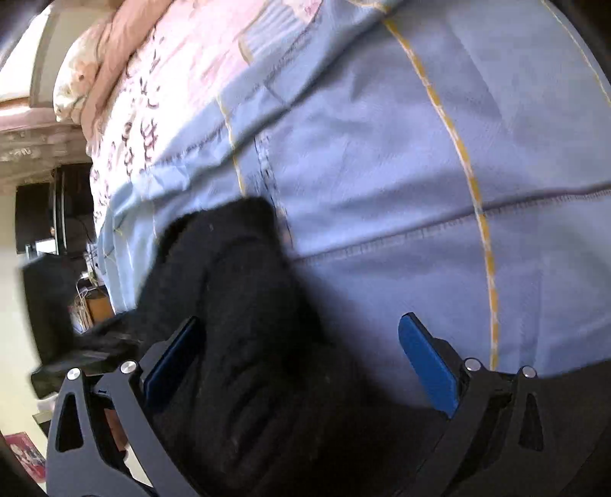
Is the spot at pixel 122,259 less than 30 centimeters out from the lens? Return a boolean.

False

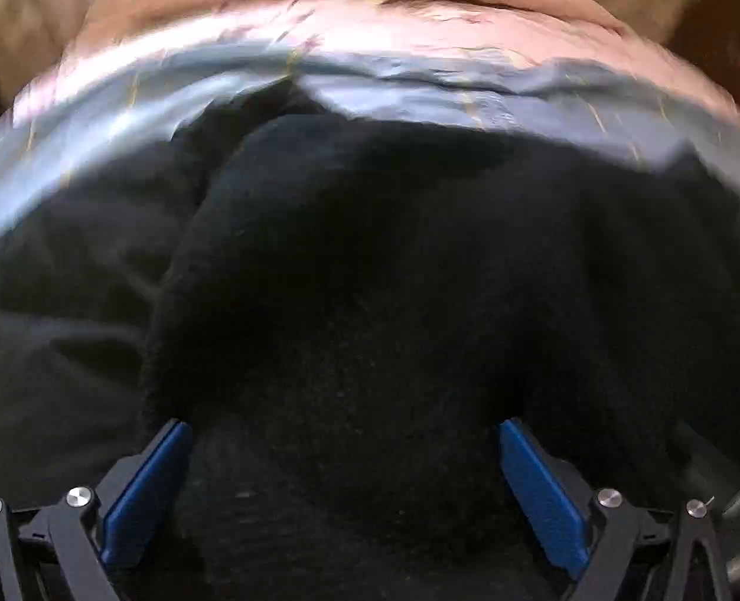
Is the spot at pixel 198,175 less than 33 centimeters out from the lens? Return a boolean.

True

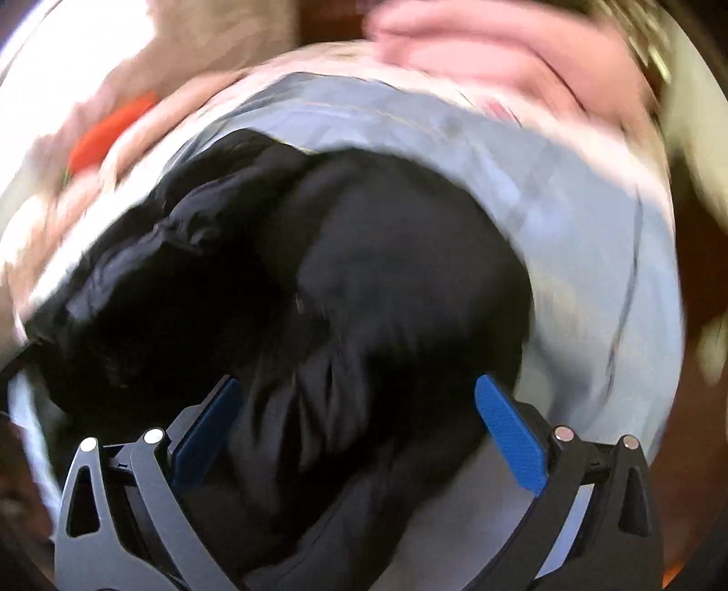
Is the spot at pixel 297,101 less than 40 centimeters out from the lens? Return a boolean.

False

